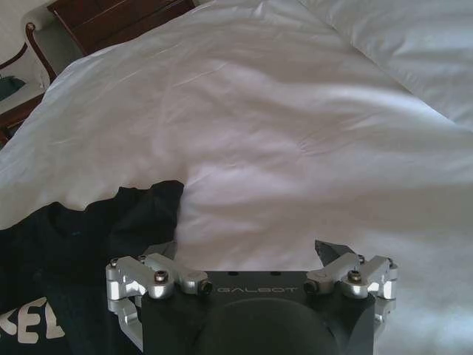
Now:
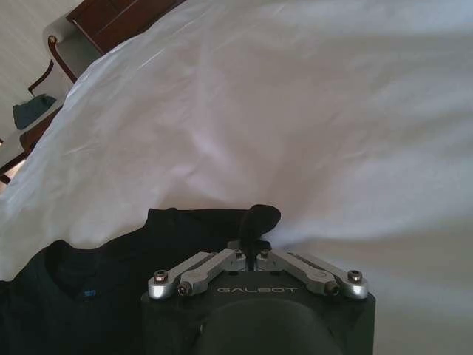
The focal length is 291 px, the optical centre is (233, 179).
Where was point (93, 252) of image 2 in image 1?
[78, 212]
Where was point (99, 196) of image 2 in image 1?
[83, 177]
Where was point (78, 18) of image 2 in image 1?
[59, 9]
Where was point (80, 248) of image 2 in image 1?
[71, 209]
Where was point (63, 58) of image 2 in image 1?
[39, 45]
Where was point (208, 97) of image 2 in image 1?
[166, 119]
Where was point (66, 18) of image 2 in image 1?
[48, 7]
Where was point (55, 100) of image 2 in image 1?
[24, 83]
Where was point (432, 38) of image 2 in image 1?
[285, 110]
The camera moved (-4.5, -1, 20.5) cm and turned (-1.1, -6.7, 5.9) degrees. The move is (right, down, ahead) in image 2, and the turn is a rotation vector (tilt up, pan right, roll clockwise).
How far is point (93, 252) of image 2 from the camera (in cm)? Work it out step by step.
In image 1: (78, 212)
Lens distortion: small
With the camera's turn undone = (78, 212) rotated by (1.1, 6.7, -5.9) degrees = (123, 218)
Disparity in y = 218 - 252 = -34 px
Pixels from centre = 218 - 179 = 39 px
Depth = (focal length * move down - pixels from centre * move ahead) / disparity = (291 * (-1) - 39 * 20.5) / (-34) = (-291 - 799.5) / (-34) = -1090.5 / (-34) = 32.1 cm
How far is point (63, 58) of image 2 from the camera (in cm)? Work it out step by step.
In image 1: (39, 45)
Lens distortion: small
With the camera's turn undone = (39, 45) rotated by (1.1, 6.7, -5.9) degrees = (72, 66)
Disparity in x = 72 - 63 = 9 px, too small to triangulate
Depth ≈ 238.3 cm
